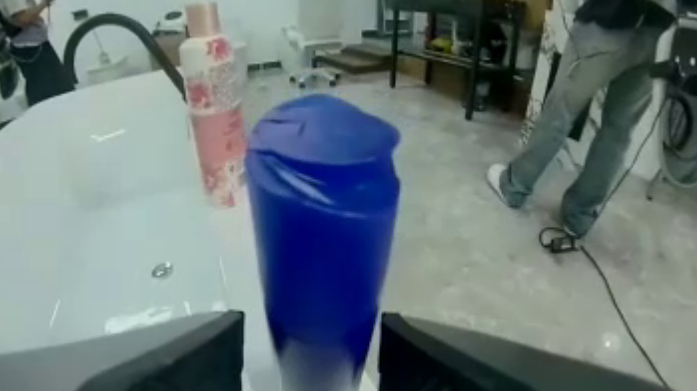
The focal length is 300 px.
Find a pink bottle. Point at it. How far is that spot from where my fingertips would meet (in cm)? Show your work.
Where the fingertips would meet: pixel (295, 308), depth ~ 10.7 cm
Pink bottle: pixel (212, 124), depth ~ 29.3 cm
Ahead = object depth - fingertip depth = 29.3 - 10.7 = 18.6 cm
Right of the fingertips ~ -9.5 cm
Down from the fingertips ~ -9.6 cm
Total distance = sqrt(ahead**2 + right**2 + down**2) = sqrt(18.6**2 + (-9.5)**2 + (-9.6)**2) = 23.0 cm
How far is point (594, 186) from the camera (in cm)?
90.2
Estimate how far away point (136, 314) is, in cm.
67.9
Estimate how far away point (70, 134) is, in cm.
102.4
